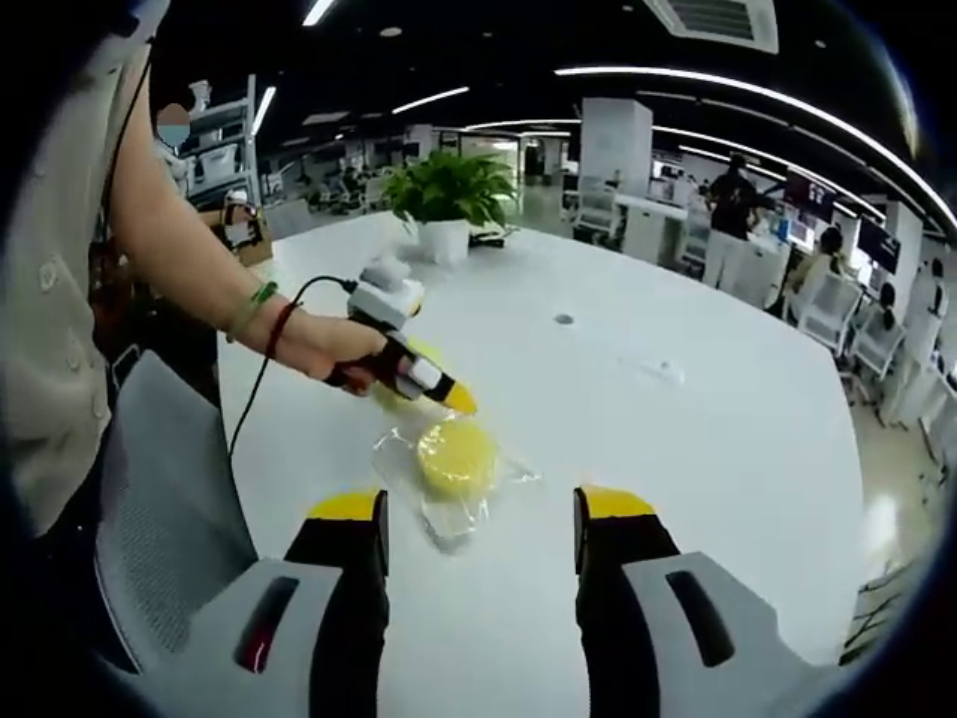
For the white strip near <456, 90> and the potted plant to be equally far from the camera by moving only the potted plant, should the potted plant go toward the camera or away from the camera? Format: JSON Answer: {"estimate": "away from the camera"}
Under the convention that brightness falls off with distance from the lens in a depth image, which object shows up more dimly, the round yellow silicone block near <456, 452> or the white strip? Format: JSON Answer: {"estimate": "the white strip"}
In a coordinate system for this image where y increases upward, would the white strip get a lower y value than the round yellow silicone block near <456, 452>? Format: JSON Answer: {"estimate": "no"}
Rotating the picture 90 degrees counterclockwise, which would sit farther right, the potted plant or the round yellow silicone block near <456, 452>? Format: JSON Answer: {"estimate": "the round yellow silicone block"}
